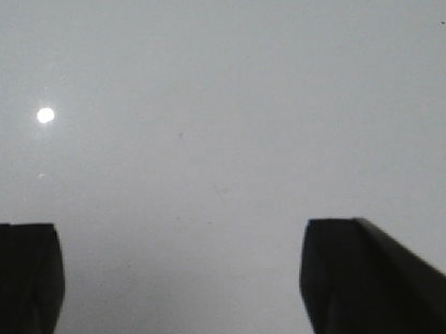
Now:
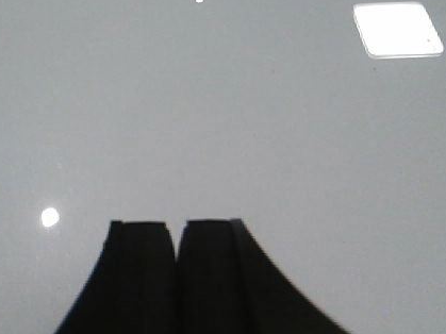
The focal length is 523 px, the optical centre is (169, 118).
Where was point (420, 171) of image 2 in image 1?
[410, 76]
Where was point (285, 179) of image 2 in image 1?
[279, 87]
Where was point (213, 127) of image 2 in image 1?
[210, 37]
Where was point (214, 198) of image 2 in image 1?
[210, 106]
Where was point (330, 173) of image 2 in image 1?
[322, 80]
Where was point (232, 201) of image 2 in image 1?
[227, 109]
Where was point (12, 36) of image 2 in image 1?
out of view
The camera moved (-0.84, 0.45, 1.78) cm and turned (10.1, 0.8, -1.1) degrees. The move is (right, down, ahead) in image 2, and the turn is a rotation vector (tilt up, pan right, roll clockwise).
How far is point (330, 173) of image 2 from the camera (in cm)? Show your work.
Same point in image 1: (322, 80)
Lens distortion: small
Without the rotation = (322, 80) rotated by (-10.1, -0.8, 1.1) degrees = (314, 175)
Disparity in x = 314 - 330 = -16 px
Pixels from centre = 314 - 169 = 145 px
Depth = (focal length · move right - pixels from centre · move ahead) / disparity = (523 · (-0.84) - 145 · 1.78) / (-16) = (-439.32 - 258.1) / (-16) = -697.42 / (-16) = 43.6 cm
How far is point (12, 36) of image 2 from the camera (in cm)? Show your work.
Same point in image 1: out of view, so can't triangulate
Estimated depth ≈ 57.6 cm
